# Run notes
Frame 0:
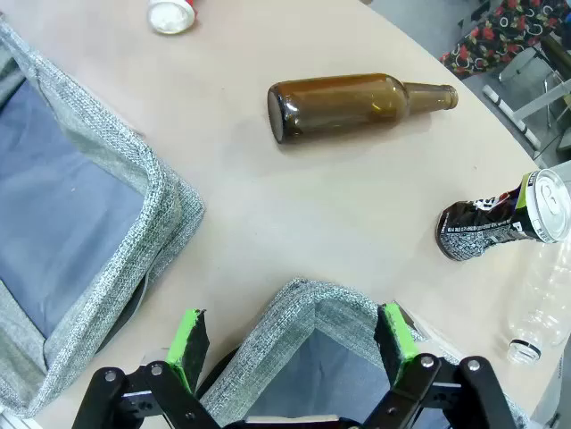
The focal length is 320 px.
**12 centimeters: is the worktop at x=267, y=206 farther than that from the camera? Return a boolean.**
true

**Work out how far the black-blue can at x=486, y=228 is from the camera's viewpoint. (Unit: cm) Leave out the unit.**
23.1

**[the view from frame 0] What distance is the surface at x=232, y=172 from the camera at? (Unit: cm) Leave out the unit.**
27.2

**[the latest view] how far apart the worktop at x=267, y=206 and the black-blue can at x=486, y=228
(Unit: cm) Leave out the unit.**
18.7

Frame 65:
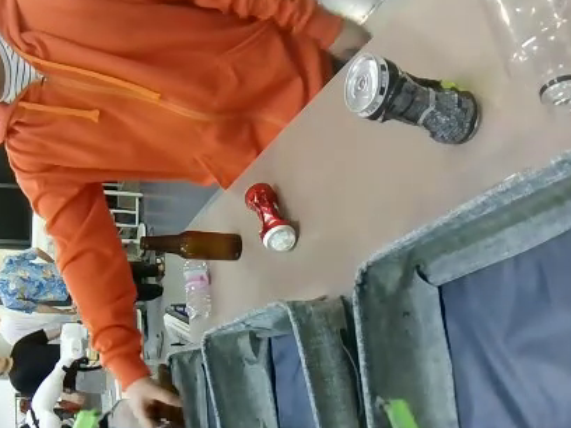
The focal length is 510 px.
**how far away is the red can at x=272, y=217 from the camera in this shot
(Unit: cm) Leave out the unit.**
78.4

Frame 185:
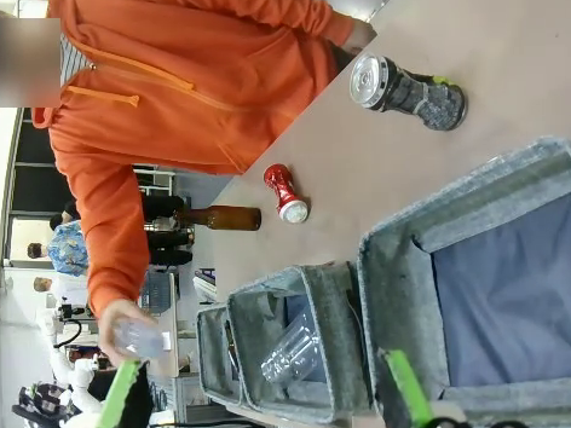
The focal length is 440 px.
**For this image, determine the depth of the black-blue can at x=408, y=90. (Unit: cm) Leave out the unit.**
42.8

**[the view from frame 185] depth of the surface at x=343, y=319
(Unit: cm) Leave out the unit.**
55.7

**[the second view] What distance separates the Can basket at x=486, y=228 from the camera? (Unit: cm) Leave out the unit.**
41.7

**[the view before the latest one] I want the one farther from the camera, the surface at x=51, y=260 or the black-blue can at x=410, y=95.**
surface at x=51, y=260

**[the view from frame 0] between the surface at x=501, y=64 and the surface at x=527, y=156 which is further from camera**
surface at x=501, y=64

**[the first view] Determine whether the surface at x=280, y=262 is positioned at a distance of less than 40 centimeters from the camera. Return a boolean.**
true

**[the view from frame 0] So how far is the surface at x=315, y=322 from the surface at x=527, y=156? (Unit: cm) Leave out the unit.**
35.0

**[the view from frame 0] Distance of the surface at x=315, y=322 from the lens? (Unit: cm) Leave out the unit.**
25.3

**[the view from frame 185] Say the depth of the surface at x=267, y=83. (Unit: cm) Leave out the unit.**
84.3

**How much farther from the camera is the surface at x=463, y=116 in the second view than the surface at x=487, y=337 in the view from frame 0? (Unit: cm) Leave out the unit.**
17.4

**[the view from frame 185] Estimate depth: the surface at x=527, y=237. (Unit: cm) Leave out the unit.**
37.8

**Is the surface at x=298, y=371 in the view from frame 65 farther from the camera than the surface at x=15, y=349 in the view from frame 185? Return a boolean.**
false

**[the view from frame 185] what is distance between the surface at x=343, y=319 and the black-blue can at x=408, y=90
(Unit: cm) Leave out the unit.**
30.0

